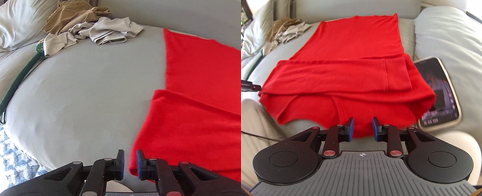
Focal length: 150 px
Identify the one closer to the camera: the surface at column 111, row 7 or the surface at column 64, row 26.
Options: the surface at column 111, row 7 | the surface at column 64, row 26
the surface at column 64, row 26
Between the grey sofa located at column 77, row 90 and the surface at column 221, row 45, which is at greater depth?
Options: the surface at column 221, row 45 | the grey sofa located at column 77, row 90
the surface at column 221, row 45
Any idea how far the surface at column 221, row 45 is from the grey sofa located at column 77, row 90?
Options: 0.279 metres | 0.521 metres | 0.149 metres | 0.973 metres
0.521 metres
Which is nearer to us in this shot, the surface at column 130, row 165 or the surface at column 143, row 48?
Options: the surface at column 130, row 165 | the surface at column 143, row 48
the surface at column 130, row 165
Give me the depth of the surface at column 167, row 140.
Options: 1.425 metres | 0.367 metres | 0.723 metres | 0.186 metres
0.186 metres
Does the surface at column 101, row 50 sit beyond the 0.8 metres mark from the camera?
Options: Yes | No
No
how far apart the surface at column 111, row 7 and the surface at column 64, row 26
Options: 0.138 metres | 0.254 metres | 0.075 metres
0.254 metres
